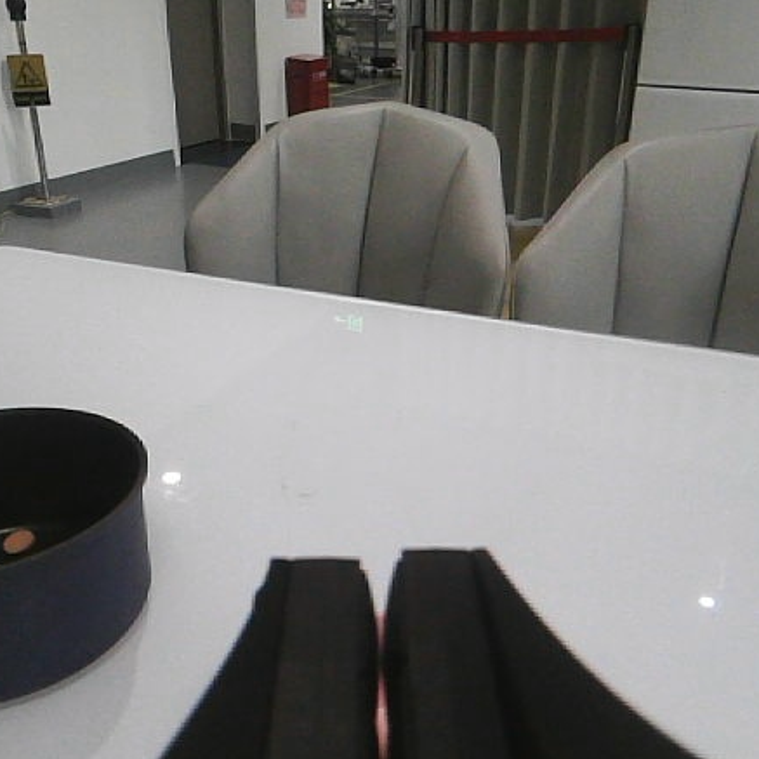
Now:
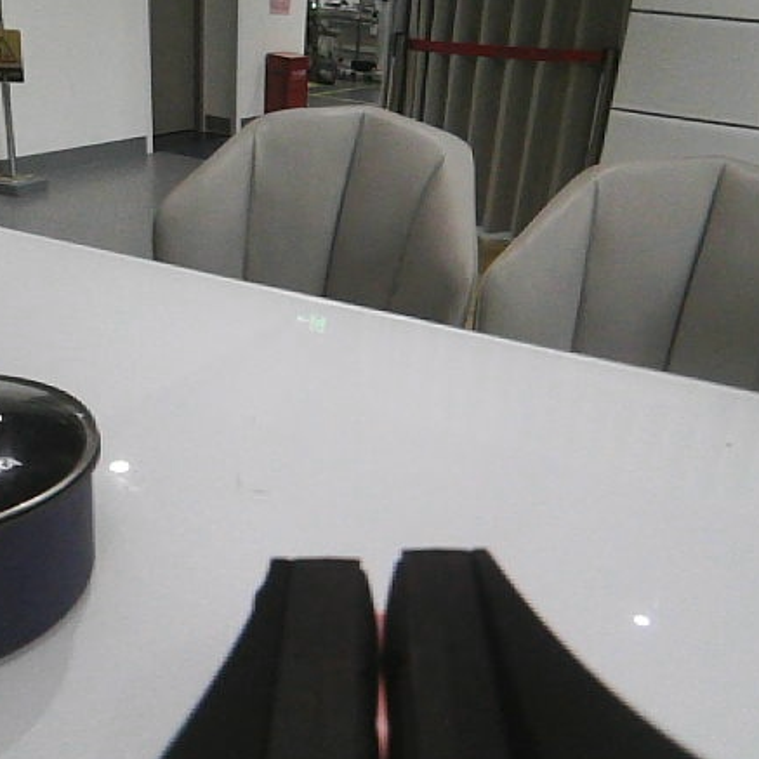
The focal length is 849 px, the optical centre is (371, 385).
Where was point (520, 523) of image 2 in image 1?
[571, 513]
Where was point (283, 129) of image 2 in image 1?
[306, 131]
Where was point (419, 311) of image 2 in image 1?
[454, 304]
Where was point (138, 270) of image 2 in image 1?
[173, 282]
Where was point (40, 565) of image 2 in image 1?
[98, 581]
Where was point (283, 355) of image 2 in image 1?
[322, 357]
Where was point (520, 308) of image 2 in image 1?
[556, 294]
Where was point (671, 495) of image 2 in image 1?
[725, 475]
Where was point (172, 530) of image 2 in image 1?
[224, 539]
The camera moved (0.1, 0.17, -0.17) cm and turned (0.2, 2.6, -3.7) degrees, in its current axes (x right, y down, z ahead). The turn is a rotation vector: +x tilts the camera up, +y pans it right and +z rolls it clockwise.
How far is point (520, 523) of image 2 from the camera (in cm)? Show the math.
In image 1: (571, 513)
Lens distortion: small
Without the rotation = (571, 513) rotated by (-0.2, -2.6, 3.7) degrees = (522, 526)
Parallax in y = 526 - 523 = 3 px, too small to triangulate
Estimated depth ≈ 58.3 cm
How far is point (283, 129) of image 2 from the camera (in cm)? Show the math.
In image 1: (306, 131)
Lens distortion: small
Without the rotation = (306, 131) rotated by (-0.2, -2.6, 3.7) degrees = (284, 128)
Parallax in x = 284 - 283 = 1 px, too small to triangulate
Estimated depth ≈ 123.6 cm
